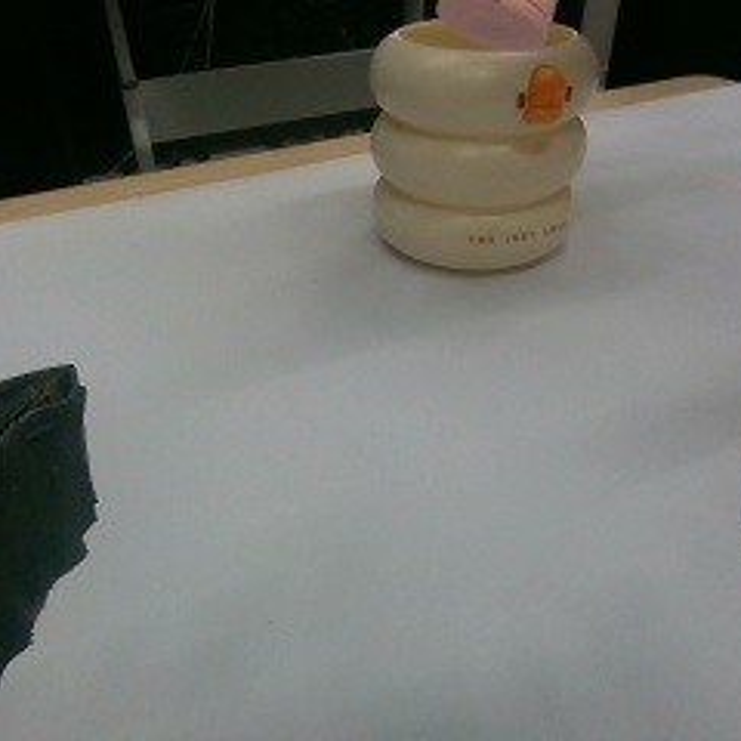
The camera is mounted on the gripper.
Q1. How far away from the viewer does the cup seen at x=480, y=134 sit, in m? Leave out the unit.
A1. 0.283

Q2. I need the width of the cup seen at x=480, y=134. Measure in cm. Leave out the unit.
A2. 9.7

